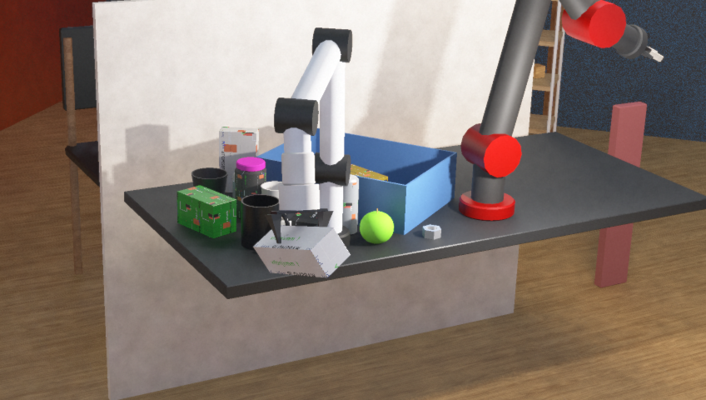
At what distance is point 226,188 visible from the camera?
120.89 inches

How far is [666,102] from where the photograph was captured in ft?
19.50

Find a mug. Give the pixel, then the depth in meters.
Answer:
(256, 217), 2.692 meters

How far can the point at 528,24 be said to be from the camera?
9.305ft

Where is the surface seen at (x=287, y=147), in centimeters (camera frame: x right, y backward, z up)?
(-12.6, -237.4, 10.0)

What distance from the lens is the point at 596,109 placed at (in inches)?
238.26

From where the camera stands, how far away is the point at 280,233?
2.37 metres

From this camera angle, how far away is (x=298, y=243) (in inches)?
92.32

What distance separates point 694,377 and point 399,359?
87.5 centimetres

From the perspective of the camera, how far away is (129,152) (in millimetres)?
3193

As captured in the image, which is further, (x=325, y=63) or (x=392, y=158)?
(x=392, y=158)

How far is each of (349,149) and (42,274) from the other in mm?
1513

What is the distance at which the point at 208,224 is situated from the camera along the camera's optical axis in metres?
2.78

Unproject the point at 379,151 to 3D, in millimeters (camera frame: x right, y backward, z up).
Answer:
(67, -3144, 125)

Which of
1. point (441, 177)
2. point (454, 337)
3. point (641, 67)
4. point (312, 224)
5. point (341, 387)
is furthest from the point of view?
point (641, 67)

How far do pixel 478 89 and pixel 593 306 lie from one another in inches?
35.78

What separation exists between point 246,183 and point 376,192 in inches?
11.98

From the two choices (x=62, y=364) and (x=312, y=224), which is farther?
(x=62, y=364)
